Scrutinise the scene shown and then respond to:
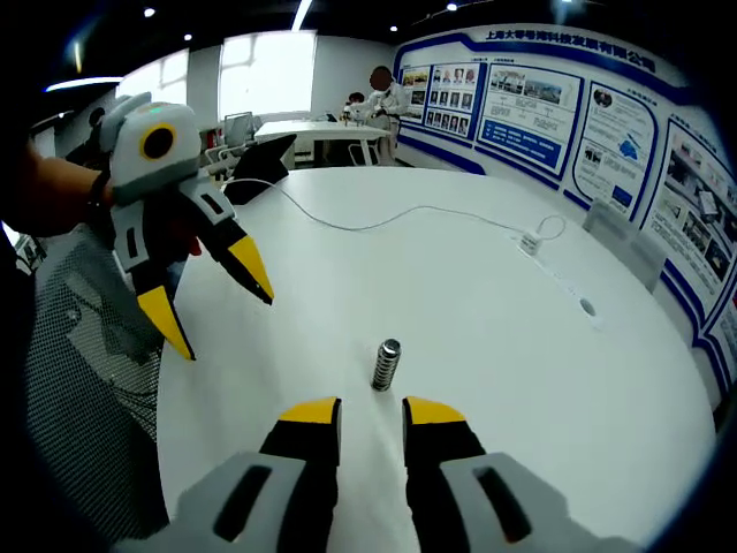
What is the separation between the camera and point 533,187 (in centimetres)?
180.8

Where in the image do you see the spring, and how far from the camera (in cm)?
[386, 364], 16.2 cm

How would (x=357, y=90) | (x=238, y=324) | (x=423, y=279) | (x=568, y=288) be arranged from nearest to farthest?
(x=238, y=324) < (x=423, y=279) < (x=568, y=288) < (x=357, y=90)

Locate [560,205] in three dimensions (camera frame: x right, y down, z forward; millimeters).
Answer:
(1658, -700, 1594)

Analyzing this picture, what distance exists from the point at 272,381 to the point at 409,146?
13.945ft

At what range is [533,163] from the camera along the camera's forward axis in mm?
1712

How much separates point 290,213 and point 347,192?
0.152 m

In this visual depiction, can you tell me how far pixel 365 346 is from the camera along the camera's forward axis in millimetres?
220

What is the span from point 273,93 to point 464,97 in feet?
10.065

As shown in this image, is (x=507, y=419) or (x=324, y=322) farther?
(x=324, y=322)

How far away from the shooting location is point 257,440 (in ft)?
0.455

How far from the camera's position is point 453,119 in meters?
2.501

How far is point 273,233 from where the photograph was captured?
0.353 metres

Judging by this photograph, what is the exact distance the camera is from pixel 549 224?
1.892 feet

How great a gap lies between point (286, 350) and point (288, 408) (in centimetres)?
5.6

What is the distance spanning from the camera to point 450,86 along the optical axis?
229.9 cm

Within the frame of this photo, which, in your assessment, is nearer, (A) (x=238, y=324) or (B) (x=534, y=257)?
(A) (x=238, y=324)

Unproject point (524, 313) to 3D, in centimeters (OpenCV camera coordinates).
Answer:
(19.9, 3.8, 27.3)
